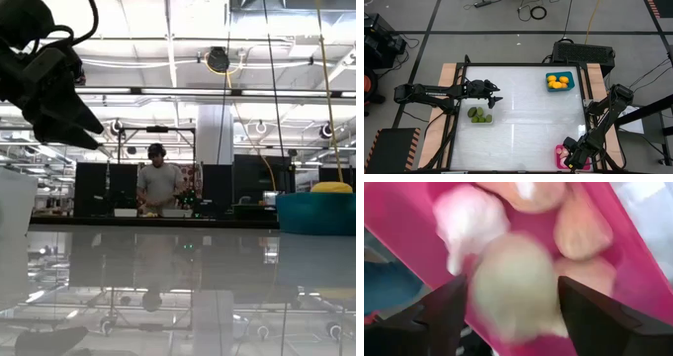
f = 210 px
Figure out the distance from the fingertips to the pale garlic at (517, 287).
0.9 centimetres
